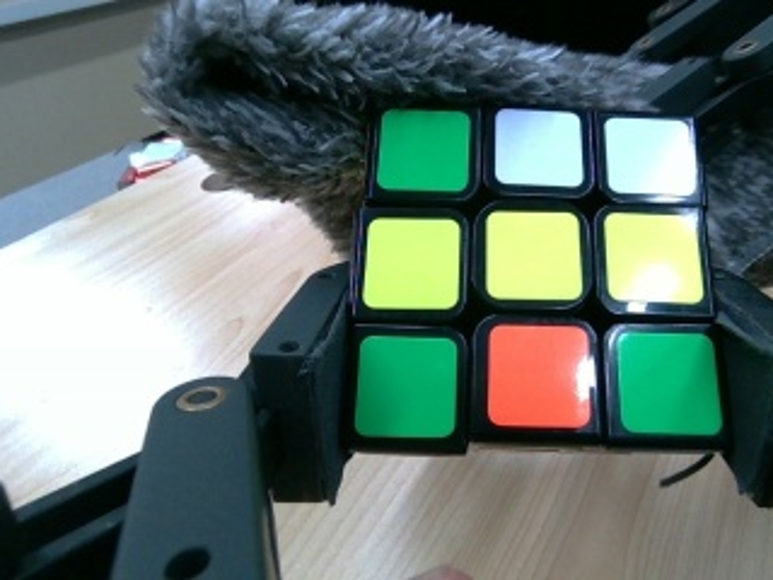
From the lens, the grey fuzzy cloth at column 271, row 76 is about 104 millimetres away.
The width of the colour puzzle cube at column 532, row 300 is 59 millimetres.
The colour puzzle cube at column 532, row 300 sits 85 millimetres from the camera.
